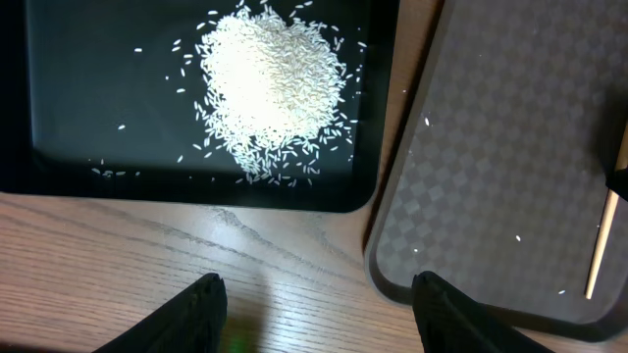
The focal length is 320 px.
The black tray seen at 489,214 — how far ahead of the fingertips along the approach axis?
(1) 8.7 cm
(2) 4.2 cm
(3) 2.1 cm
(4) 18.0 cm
4
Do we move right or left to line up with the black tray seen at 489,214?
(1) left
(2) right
2
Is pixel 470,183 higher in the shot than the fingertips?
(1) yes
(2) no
1
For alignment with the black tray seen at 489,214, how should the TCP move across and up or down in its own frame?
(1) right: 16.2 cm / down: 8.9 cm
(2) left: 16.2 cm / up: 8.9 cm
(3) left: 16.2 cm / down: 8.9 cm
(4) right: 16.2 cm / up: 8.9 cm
1
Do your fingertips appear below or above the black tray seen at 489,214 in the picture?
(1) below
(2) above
1
